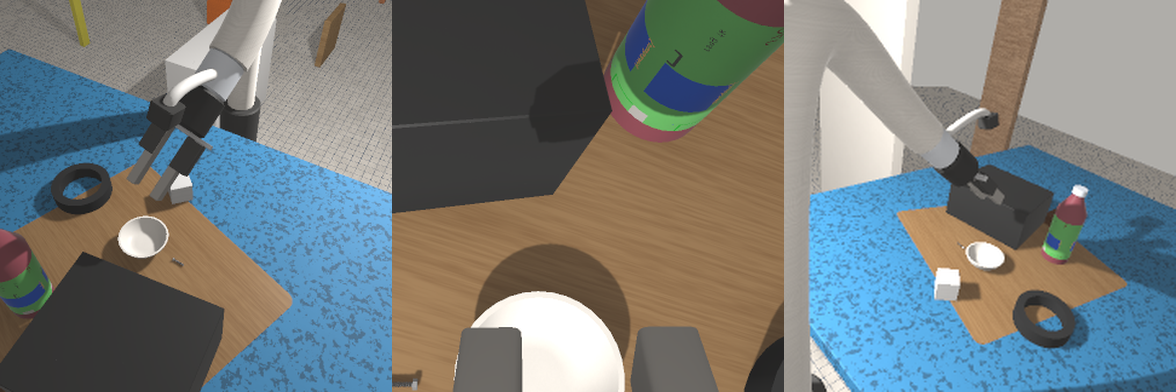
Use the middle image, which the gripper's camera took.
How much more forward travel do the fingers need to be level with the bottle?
16.0 centimetres
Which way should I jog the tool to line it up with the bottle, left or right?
right
